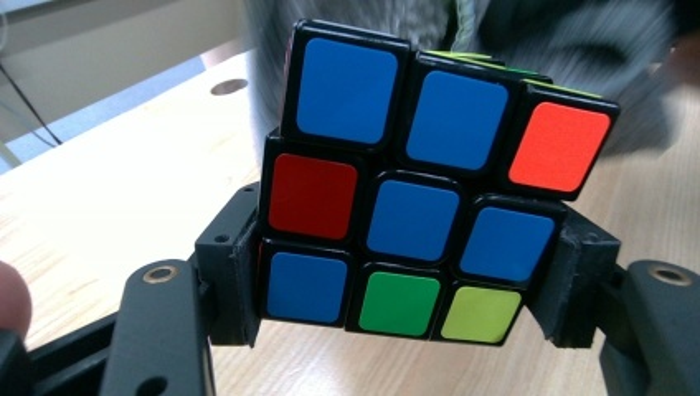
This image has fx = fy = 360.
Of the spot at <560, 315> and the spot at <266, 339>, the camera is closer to the spot at <560, 315>.
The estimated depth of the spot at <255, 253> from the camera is 8.3 cm.
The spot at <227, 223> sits 8.1 cm from the camera.
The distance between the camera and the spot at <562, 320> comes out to 7.7 cm.
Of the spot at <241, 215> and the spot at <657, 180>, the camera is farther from the spot at <657, 180>.
